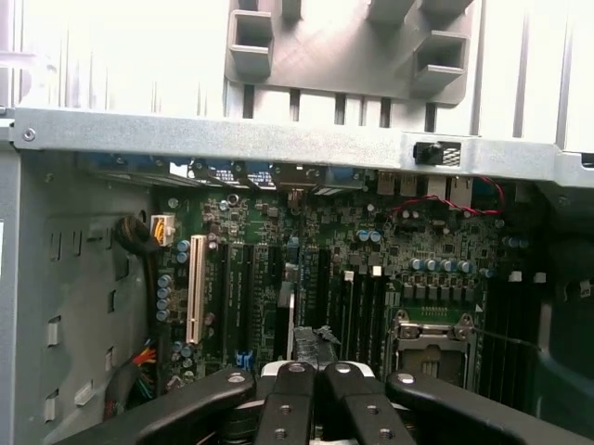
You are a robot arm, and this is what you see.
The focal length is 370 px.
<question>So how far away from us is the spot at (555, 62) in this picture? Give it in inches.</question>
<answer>12.7 in.</answer>
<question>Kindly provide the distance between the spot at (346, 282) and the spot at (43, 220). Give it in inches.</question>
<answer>8.0 in.</answer>
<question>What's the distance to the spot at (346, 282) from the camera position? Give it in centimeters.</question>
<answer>28.7 cm.</answer>
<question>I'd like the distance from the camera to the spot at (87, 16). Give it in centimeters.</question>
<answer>30.8 cm.</answer>
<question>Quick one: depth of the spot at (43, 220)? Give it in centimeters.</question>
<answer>16.7 cm.</answer>
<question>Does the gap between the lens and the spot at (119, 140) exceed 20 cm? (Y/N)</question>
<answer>N.</answer>
